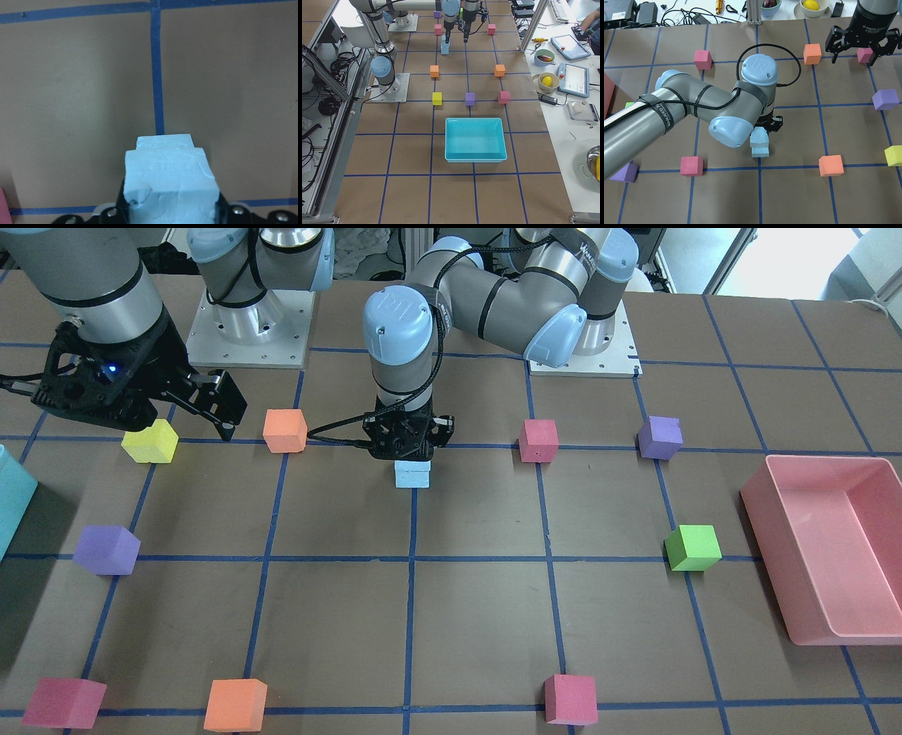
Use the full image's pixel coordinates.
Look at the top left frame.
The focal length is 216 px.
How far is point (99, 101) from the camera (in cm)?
24.5
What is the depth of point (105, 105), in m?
0.25
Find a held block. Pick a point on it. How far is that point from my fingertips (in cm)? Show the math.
Where the fingertips would meet: pixel (167, 190), depth ~ 16.0 cm
Held block: pixel (170, 187), depth ~ 13.9 cm
Ahead = object depth - fingertip depth = 13.9 - 16.0 = -2.1 cm
Right of the fingertips ~ 0.1 cm
Down from the fingertips ~ -1.0 cm
Distance = sqrt(ahead**2 + right**2 + down**2) = sqrt((-2.1)**2 + 0.1**2 + (-1.0)**2) = 2.3 cm
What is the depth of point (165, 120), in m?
0.25
